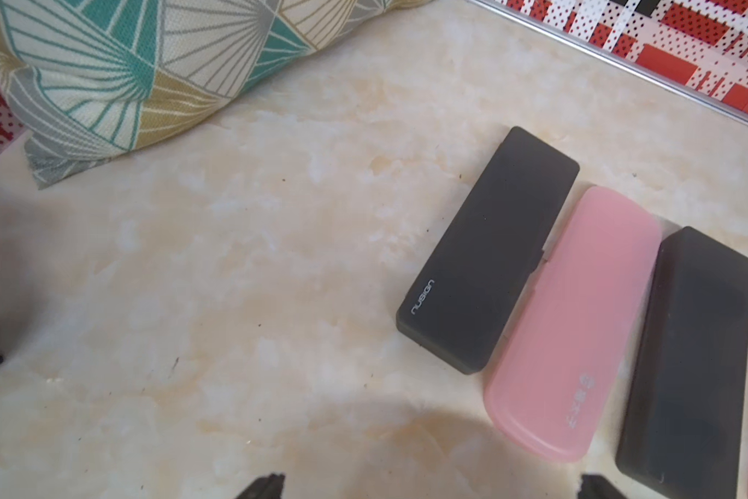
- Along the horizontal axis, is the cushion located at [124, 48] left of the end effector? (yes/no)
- Yes.
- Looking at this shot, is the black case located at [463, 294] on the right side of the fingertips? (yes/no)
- Yes.
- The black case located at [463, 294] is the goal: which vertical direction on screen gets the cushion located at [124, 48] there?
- Down.
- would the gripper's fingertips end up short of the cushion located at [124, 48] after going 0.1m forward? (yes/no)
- Yes.
